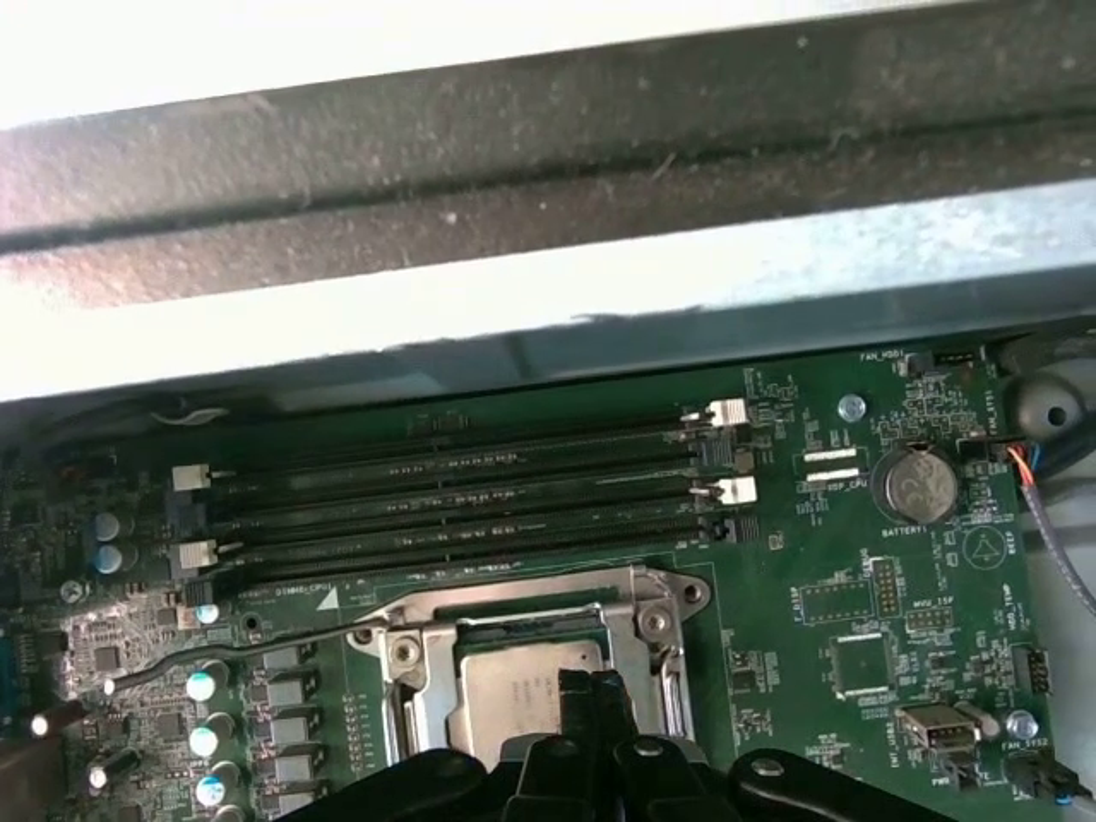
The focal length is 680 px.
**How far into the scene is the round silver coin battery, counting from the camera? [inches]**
Somewhere near 7.3 inches.

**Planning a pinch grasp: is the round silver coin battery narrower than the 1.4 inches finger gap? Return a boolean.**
True

